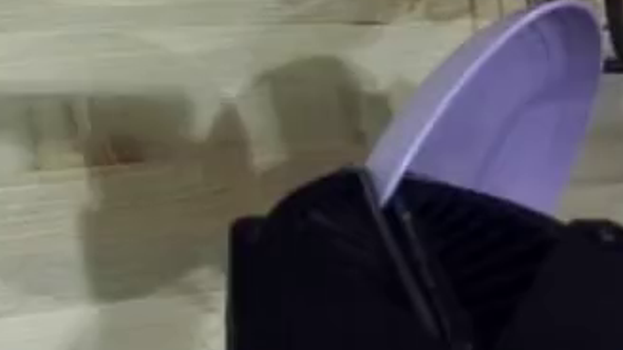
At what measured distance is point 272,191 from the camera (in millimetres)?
493

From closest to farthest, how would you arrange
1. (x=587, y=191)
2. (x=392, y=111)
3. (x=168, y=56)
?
(x=168, y=56)
(x=392, y=111)
(x=587, y=191)

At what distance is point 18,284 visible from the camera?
1.399 ft

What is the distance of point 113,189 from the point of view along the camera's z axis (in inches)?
17.69

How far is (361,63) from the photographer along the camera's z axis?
1.705 feet

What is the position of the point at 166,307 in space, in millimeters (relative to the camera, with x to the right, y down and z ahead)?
(-99, 90, 464)

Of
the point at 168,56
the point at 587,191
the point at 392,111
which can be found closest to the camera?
the point at 168,56

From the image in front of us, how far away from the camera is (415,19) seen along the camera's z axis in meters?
0.537

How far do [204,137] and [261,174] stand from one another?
0.159 feet

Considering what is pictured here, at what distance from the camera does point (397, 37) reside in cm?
53.1

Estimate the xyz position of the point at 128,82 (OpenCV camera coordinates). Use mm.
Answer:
(-123, -62, 453)

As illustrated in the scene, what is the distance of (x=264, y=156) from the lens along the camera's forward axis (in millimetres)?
490

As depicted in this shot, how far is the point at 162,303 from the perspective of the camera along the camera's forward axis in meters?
0.463

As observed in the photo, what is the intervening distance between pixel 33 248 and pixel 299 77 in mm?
219

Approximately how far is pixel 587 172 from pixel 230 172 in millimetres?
299

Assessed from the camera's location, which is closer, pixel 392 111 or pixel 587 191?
pixel 392 111

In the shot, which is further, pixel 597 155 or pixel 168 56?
pixel 597 155

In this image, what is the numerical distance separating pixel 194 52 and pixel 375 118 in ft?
0.474

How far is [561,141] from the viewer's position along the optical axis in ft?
0.908

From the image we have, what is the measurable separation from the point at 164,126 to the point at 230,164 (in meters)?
0.054

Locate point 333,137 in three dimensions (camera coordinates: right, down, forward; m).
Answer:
(0.015, -0.027, 0.511)

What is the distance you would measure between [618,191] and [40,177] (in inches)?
18.04
